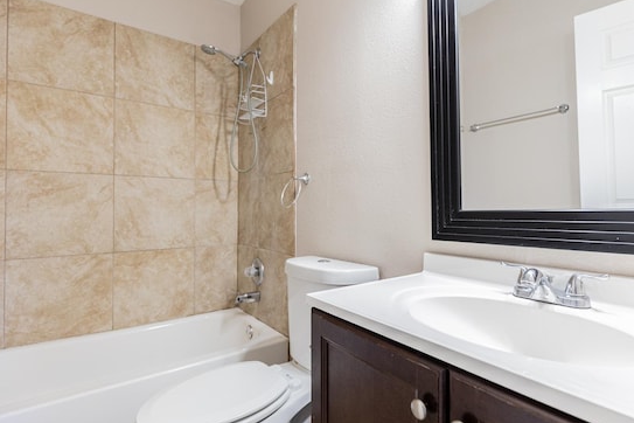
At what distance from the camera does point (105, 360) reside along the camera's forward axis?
1.84 meters

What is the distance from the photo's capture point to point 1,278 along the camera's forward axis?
1.70 m

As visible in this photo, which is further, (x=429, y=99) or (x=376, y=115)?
(x=376, y=115)

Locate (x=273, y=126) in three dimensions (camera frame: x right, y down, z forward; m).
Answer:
(-0.23, -0.47, 1.91)

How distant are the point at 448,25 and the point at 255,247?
155cm

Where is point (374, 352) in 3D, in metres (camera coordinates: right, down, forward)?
(0.11, 0.26, 0.64)

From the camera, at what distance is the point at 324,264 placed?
1302 mm

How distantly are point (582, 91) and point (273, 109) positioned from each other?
145 centimetres

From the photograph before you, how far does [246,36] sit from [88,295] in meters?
1.80

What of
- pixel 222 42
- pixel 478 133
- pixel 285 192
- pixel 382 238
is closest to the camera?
pixel 478 133

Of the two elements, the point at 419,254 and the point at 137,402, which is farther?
the point at 137,402

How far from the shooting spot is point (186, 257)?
2.16 metres

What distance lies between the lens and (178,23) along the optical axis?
2.14m

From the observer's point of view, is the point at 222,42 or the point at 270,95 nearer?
the point at 270,95

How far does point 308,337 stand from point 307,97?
107cm

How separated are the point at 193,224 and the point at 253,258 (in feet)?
1.46

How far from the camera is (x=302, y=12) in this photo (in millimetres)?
1672

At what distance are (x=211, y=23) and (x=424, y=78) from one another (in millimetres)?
1757

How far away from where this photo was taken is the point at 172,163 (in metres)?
2.11

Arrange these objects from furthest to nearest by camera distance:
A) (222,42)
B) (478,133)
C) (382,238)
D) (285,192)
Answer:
(222,42) > (285,192) > (382,238) > (478,133)

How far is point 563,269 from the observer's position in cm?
76

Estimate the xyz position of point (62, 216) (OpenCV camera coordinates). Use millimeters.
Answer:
(-1290, 26, 1820)

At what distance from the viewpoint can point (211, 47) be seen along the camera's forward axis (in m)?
2.05
